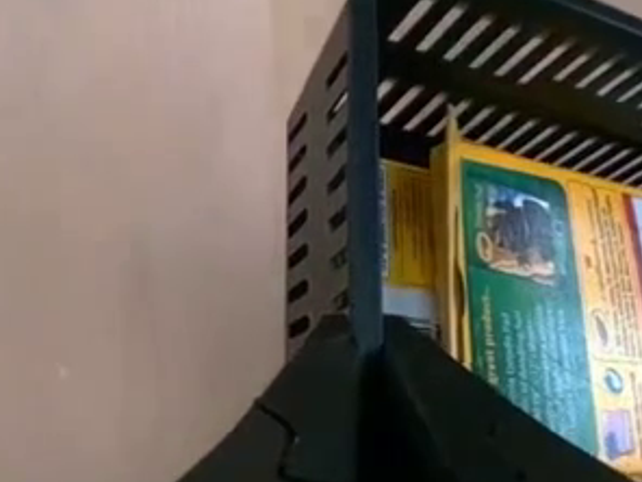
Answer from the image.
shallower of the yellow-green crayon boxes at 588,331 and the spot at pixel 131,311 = the yellow-green crayon boxes at 588,331
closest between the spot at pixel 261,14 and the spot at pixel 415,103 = the spot at pixel 415,103
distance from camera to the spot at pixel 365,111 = 0.11 metres
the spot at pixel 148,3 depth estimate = 0.23 metres
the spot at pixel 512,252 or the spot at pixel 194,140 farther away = the spot at pixel 194,140
